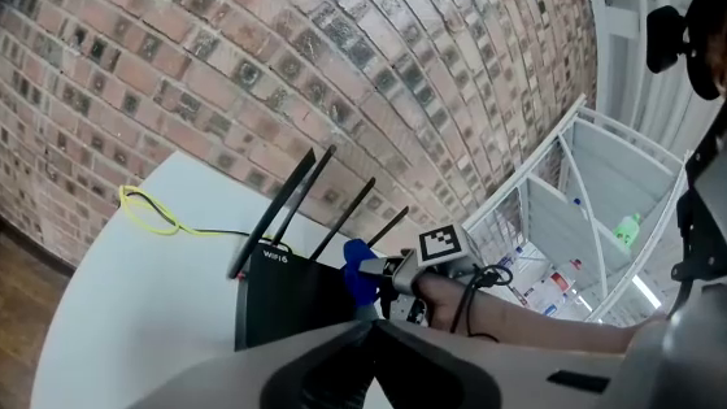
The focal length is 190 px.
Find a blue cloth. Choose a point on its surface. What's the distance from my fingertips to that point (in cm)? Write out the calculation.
Where the fingertips would meet: pixel (388, 308), depth ~ 11.0 cm
Blue cloth: pixel (361, 285), depth ~ 32.3 cm
Ahead = object depth - fingertip depth = 32.3 - 11.0 = 21.3 cm
Right of the fingertips ~ -3.1 cm
Down from the fingertips ~ 6.0 cm
Distance = sqrt(ahead**2 + right**2 + down**2) = sqrt(21.3**2 + (-3.1)**2 + 6.0**2) = 22.3 cm
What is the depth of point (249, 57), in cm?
27.4
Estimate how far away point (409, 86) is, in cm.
42.7
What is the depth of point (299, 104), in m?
0.368
